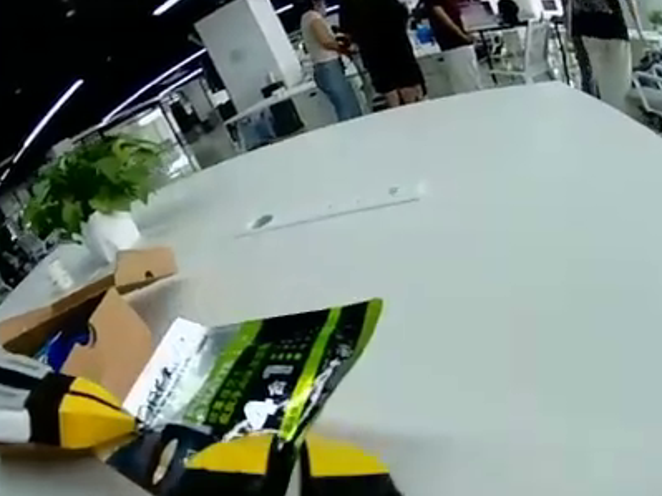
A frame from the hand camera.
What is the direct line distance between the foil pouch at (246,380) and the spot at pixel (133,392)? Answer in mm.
95 millimeters
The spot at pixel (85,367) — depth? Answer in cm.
23.6 centimeters
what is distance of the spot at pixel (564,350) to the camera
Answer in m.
0.186 meters
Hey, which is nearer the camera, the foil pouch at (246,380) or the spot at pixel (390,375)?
the foil pouch at (246,380)
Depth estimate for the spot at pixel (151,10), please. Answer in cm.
331.6 centimeters
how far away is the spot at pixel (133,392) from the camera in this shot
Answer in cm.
18.1 centimeters
